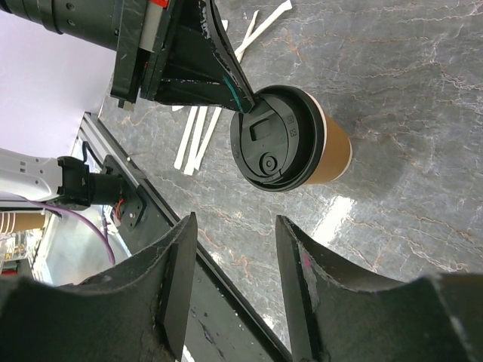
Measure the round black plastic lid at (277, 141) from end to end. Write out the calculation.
Real size ≈ 8.6 cm
Edges: (277, 86), (277, 191)
Apparent size = 191 - 86 = 105 px
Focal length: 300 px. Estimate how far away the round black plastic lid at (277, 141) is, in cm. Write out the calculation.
Depth = focal length * real size / apparent size = 300 * 8.6 / 105 = 24.6 cm
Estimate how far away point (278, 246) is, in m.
0.137
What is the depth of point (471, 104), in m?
0.242
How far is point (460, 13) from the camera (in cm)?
25.2
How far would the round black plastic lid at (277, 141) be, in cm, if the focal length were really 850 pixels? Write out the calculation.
Depth = focal length * real size / apparent size = 850 * 8.6 / 105 = 69.6 cm
